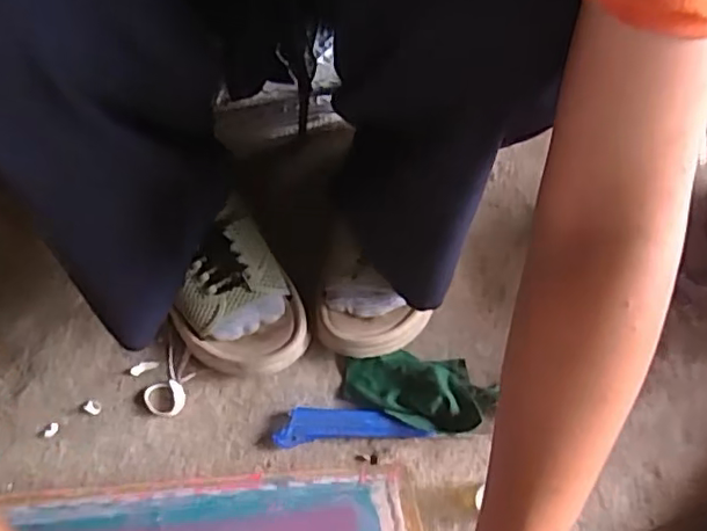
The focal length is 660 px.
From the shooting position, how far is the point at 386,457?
0.553m

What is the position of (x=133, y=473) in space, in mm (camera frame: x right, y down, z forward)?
(-183, 173, 547)

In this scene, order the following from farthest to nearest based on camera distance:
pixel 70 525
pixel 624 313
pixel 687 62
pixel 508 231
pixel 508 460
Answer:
pixel 508 231 > pixel 70 525 > pixel 508 460 > pixel 624 313 > pixel 687 62

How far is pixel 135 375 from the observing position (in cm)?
56.9

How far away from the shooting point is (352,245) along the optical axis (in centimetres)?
55.4

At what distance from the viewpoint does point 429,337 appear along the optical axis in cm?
59.2

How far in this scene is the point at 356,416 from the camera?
1.819 feet

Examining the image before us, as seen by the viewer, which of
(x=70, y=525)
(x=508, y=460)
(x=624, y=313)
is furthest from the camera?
(x=70, y=525)

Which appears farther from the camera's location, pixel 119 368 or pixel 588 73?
pixel 119 368

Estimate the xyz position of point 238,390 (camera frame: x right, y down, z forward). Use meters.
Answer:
(-0.100, 0.108, 0.571)

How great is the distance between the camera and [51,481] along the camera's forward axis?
53.9 cm

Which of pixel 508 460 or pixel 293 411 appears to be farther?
pixel 293 411

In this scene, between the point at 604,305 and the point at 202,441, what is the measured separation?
1.299 feet

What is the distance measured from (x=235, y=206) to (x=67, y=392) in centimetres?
21.6

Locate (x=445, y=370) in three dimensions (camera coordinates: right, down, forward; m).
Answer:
(0.079, 0.090, 0.567)

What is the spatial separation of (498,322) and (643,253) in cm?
35.3

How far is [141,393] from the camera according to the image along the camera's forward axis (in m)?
0.566

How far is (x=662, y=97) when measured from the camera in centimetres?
23.1

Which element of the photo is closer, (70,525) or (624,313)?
(624,313)

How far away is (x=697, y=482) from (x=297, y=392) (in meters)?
0.344

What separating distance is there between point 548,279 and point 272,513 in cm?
31.1

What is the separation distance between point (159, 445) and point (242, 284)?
155 mm

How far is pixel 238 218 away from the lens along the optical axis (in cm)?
54.9
